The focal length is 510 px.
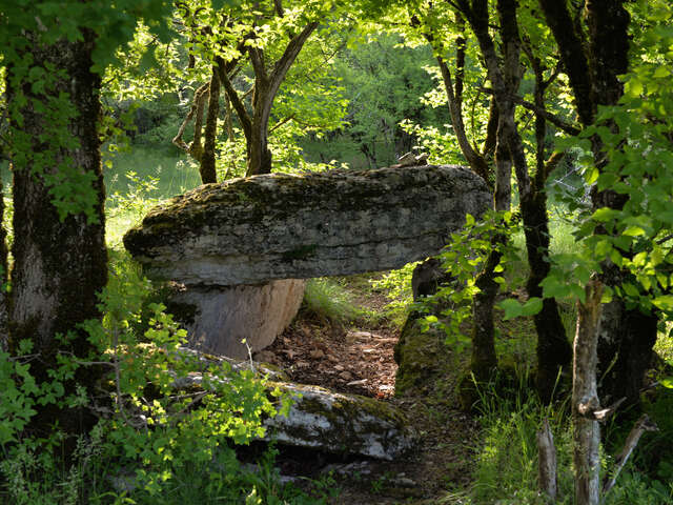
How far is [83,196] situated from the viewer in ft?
8.86

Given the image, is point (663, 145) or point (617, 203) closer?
point (663, 145)

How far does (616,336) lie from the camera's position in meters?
3.91

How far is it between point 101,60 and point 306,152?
82.1ft

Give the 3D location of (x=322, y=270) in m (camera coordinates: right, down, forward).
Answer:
(-0.15, 0.19, 5.39)

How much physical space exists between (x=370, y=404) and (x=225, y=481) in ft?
4.83

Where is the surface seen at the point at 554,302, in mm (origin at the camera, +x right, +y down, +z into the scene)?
(1787, 409, 4168)

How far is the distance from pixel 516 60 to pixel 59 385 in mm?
4178

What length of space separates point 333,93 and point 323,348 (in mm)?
5183

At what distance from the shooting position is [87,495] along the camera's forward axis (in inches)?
123

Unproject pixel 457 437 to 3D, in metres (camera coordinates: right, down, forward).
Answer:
(1.06, 1.62, 4.46)

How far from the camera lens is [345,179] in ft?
18.4

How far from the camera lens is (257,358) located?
6586 mm

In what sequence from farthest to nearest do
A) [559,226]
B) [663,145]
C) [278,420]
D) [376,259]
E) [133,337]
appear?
[559,226] > [376,259] > [278,420] > [133,337] > [663,145]

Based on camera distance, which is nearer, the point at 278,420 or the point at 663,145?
the point at 663,145

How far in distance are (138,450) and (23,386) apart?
26.6 inches

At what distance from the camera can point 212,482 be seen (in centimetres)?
322

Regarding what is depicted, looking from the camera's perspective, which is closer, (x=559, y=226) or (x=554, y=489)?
(x=554, y=489)

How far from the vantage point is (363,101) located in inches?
880

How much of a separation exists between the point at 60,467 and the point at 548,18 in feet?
14.2

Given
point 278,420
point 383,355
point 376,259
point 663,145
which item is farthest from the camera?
point 383,355

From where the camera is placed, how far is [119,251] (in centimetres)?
643

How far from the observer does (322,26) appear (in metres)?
7.94
